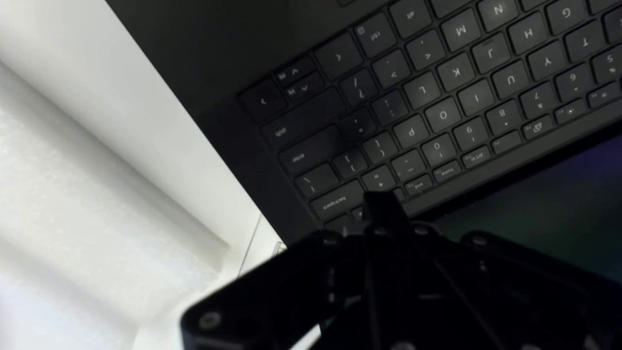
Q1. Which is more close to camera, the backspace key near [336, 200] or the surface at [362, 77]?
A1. the surface at [362, 77]

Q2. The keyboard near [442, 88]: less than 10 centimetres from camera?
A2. nope

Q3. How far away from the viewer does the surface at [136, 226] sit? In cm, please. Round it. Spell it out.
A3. twenty-one centimetres

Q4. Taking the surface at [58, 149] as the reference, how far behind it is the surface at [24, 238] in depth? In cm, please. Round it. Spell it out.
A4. three centimetres

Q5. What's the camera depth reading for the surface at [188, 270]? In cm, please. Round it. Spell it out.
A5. twenty-two centimetres

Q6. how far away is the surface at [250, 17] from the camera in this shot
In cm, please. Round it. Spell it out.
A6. sixteen centimetres

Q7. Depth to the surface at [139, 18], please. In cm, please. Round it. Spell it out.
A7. sixteen centimetres

